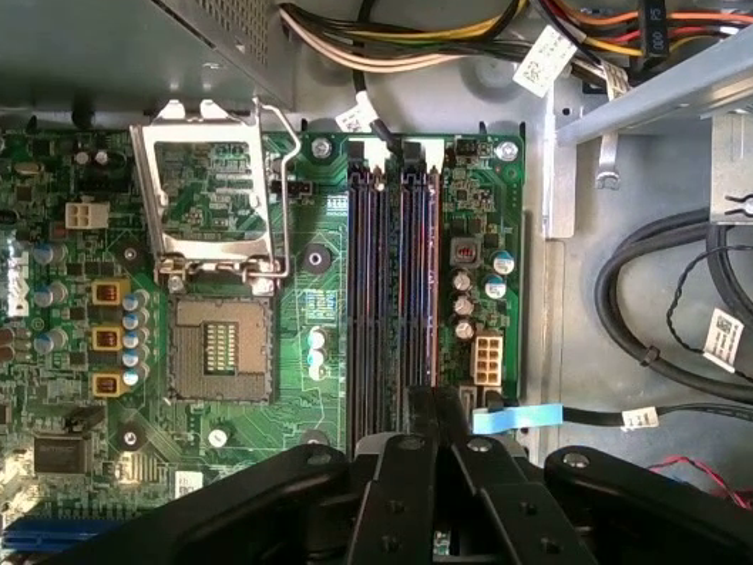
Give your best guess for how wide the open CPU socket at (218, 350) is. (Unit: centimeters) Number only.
3.9
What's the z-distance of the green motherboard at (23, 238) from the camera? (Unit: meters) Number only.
0.224
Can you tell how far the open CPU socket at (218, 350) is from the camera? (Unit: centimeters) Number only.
22.3
